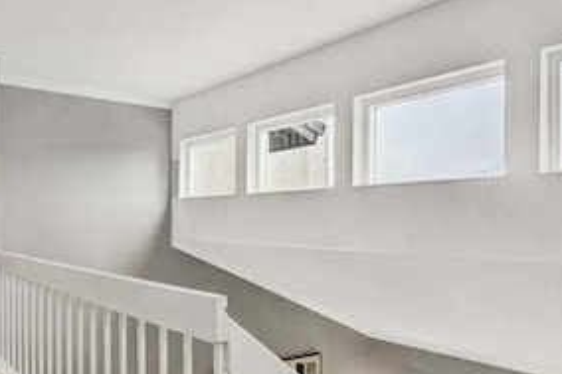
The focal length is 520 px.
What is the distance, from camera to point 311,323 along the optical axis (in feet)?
22.0

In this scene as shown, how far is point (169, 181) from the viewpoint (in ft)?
18.5

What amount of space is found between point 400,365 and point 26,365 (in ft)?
16.7

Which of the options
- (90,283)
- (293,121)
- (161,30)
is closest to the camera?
(90,283)

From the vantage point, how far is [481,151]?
3359mm

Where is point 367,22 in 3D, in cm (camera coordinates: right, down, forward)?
(53, -106, 371)

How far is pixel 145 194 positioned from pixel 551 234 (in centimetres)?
383

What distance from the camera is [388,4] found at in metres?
3.45

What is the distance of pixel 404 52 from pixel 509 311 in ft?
5.61

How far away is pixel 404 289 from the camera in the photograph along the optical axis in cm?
348

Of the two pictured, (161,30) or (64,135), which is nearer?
(161,30)

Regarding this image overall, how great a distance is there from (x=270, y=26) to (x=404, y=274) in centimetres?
188

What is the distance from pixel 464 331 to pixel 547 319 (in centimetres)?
71

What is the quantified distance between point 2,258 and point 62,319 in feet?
4.00

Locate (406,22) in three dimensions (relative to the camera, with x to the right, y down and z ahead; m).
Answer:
(0.76, -1.01, 3.60)

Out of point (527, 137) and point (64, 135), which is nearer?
point (527, 137)

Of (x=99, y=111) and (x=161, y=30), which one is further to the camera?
(x=99, y=111)

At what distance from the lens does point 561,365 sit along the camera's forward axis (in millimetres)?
3361

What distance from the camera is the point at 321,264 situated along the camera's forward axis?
3.97 metres

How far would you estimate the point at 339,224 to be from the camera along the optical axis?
3.86 meters

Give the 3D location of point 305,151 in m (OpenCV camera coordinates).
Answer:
(0.17, -0.27, 4.50)

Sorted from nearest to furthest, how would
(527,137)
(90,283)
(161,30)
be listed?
(90,283) < (527,137) < (161,30)

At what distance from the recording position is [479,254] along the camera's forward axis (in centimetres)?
304
